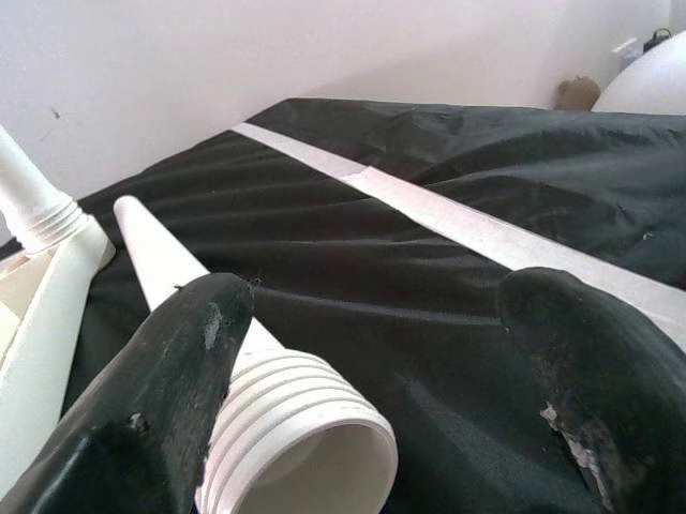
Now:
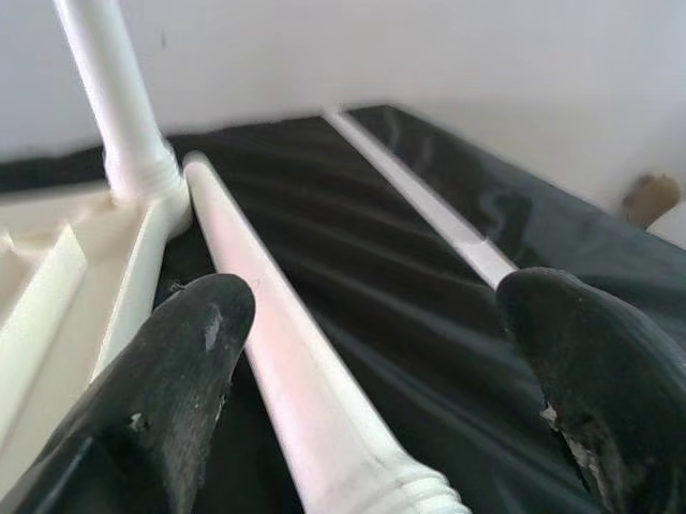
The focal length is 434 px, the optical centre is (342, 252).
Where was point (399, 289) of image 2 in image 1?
[289, 229]
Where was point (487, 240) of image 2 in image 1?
[370, 166]
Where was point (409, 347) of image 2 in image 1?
[297, 266]
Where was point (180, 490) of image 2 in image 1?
on the gripper
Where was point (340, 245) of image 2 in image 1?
[239, 217]
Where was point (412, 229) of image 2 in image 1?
[303, 182]
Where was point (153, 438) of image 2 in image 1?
on the gripper
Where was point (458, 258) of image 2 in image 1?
[343, 188]
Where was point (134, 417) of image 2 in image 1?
on the gripper
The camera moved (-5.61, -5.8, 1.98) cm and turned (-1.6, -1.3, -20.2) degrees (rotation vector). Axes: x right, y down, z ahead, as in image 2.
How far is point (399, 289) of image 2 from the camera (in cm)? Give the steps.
In image 1: (289, 229)
Lens distortion: small
Without the rotation = (289, 229) rotated by (1.6, 1.3, 20.2) degrees = (312, 202)
Parallax in x = 312 - 399 = -87 px
Pixels from centre = 312 - 342 = -30 px
Depth = (focal length * move right - pixels from centre * move ahead) / parallax = (434 * (-5.61) - (-30) * 1.98) / (-87) = (-2434.74 - (-59.4)) / (-87) = -2375.34 / (-87) = 27.3 cm
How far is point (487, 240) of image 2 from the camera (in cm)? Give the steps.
In image 1: (370, 166)
Lens distortion: small
Without the rotation = (370, 166) rotated by (1.6, 1.3, 20.2) degrees = (410, 170)
Parallax in x = 410 - 487 = -77 px
Pixels from centre = 410 - 342 = 68 px
Depth = (focal length * move right - pixels from centre * move ahead) / parallax = (434 * (-5.61) - 68 * 1.98) / (-77) = (-2434.74 - 134.64) / (-77) = -2569.38 / (-77) = 33.4 cm
